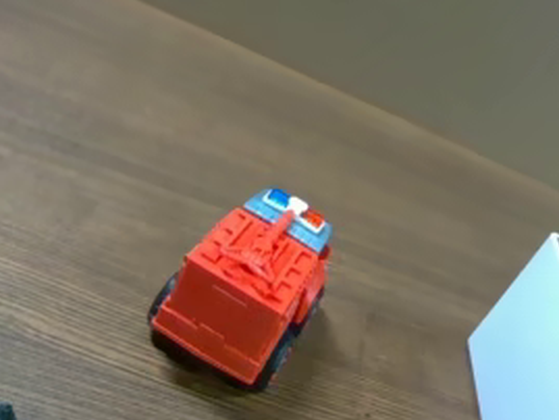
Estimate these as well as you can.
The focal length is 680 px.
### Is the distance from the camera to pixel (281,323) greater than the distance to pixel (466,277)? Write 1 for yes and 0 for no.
0

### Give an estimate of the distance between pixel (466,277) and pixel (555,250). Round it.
12 cm

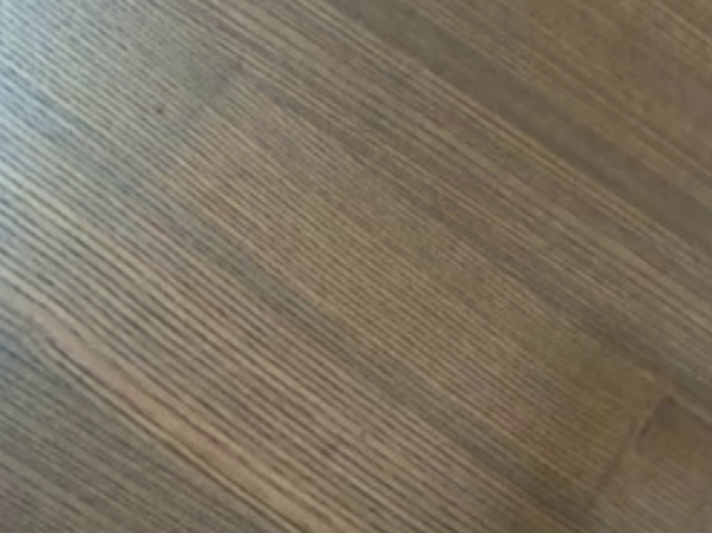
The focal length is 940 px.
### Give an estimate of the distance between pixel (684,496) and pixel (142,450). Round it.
16 cm

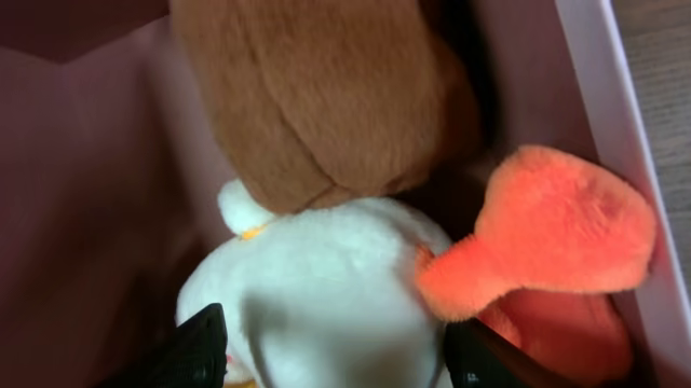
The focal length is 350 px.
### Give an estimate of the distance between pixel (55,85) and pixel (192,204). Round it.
9 cm

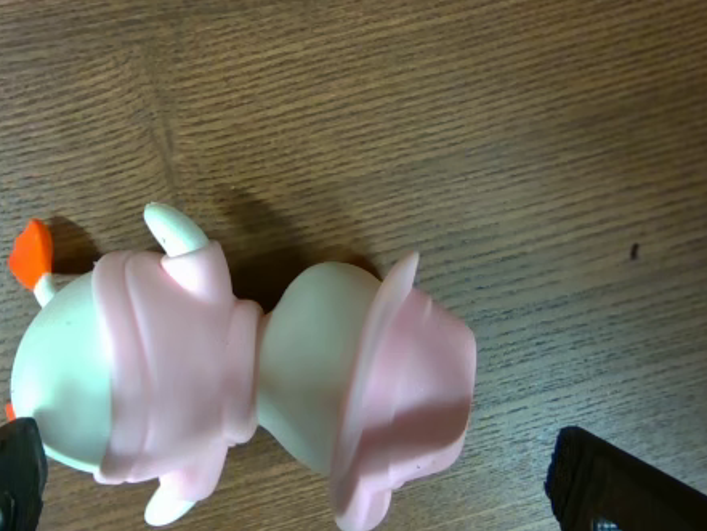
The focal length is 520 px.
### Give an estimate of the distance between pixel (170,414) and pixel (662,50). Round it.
18 cm

